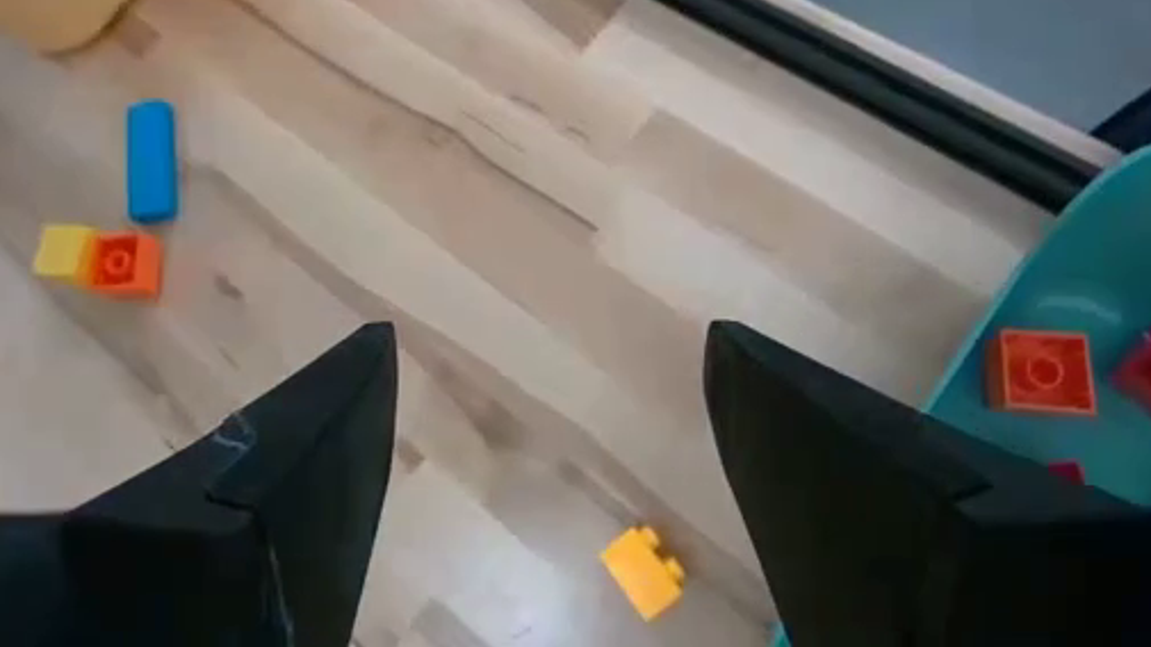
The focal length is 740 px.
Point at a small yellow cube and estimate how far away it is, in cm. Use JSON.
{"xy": [69, 240], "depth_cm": 42.0}
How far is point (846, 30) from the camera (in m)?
0.385
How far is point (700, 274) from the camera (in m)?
0.369
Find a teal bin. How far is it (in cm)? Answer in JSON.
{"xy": [1127, 269], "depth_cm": 29.7}
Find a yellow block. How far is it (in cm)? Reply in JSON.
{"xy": [646, 572], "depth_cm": 30.5}
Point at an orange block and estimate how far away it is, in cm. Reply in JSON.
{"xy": [1040, 372], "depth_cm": 30.7}
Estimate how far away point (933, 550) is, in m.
0.060
